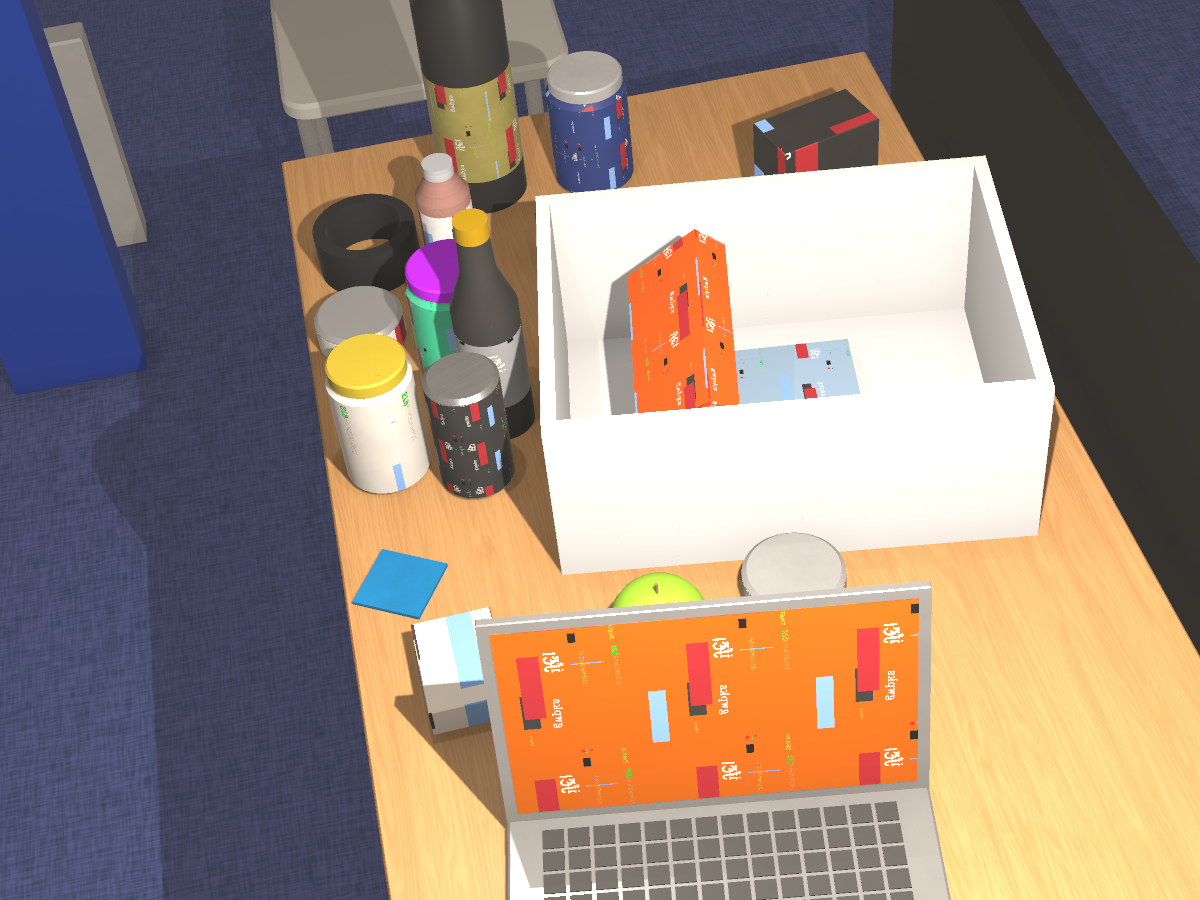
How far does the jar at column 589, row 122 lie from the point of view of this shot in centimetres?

190cm.

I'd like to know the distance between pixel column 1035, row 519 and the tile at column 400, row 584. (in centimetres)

53cm.

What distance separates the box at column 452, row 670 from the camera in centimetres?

151cm.

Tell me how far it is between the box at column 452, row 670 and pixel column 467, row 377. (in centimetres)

26cm.

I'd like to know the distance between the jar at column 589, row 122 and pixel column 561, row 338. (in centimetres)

30cm.

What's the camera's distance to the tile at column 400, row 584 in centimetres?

161cm.

